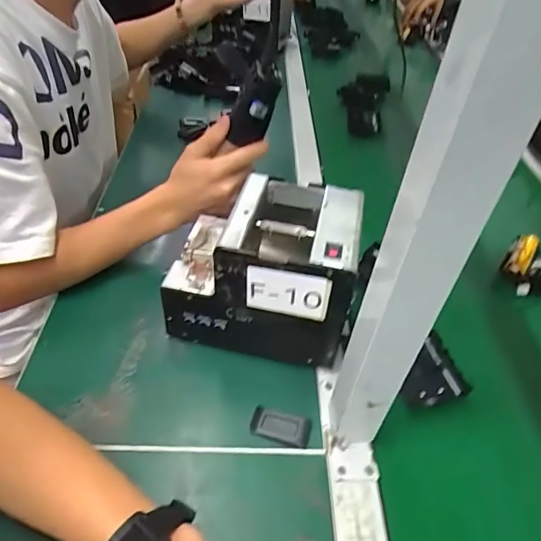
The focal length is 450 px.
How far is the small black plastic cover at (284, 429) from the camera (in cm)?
42.4
